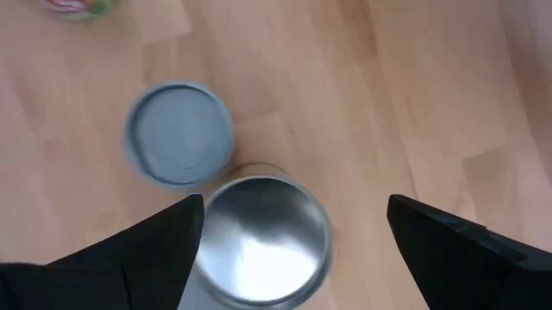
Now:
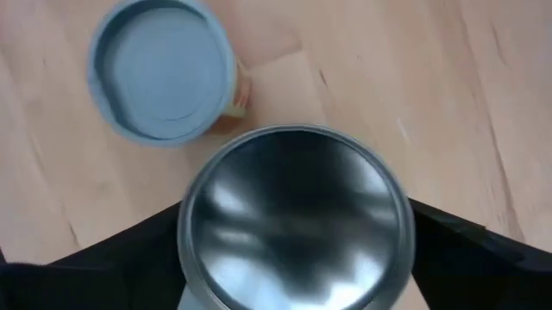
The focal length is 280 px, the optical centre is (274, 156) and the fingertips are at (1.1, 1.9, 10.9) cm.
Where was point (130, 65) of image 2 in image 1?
[153, 128]
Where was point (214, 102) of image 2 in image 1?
[218, 156]
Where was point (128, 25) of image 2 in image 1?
[151, 99]
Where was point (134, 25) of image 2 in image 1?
[157, 100]
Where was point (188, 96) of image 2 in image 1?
[197, 151]
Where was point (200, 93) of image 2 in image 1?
[207, 149]
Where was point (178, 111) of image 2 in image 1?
[190, 161]
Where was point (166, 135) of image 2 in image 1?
[182, 180]
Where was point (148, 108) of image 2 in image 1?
[167, 160]
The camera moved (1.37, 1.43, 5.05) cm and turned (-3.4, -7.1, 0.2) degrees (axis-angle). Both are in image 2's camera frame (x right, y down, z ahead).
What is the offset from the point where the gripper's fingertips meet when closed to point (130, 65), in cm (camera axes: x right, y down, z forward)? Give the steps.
Match in image 1: (153, 128)
Lens distortion: small
With the camera's turn undone = (153, 128) rotated by (3.4, 7.1, -0.2) degrees = (191, 113)
Shift in x = 191 − 130 = 61 px
Pixels from centre = 191 − 274 = -83 px
Depth = (focal length × move right − pixels from centre × move ahead) ÷ shift = (280 × 1.37 − (-83) × 5.05) ÷ 61 = (383.6 − (-419.15)) ÷ 61 = 802.75 ÷ 61 = 13.2 cm
Right of the camera = (x − centre x) × depth ÷ focal length = (130 − 274) × 13.2 ÷ 280 = -6.8 cm
Down from the camera = (y − centre y) × depth ÷ focal length = (65 − 156) × 13.2 ÷ 280 = -4.3 cm
Offset = (right, down, depth) − fingertips = (-6.8, -4.3, 13.2) − (1.1, 1.9, 10.9) = (-7.9, -6.2, 2.3) cm
Between the fingers? no
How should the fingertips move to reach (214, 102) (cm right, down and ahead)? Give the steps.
Match in image 1: (218, 156)
Lens distortion: small
With the camera's turn undone = (218, 156) rotated by (3.4, 7.1, -0.2) degrees = (253, 140)
Shift in x = 253 − 214 = 39 px
Pixels from centre = 253 − 274 = -21 px
Depth = (focal length × move right − pixels from centre × move ahead) ÷ shift = (280 × 1.37 − (-21) × 5.05) ÷ 39 = (383.6 − (-106.05)) ÷ 39 = 489.65 ÷ 39 = 12.6 cm
Right of the camera = (x − centre x) × depth ÷ focal length = (214 − 274) × 12.6 ÷ 280 = -2.7 cm
Down from the camera = (y − centre y) × depth ÷ focal length = (102 − 156) × 12.6 ÷ 280 = -2.4 cm
Offset = (right, down, depth) − fingertips = (-2.7, -2.4, 12.6) − (1.1, 1.9, 10.9) = (-3.8, -4.3, 1.7) cm
Between the fingers? no
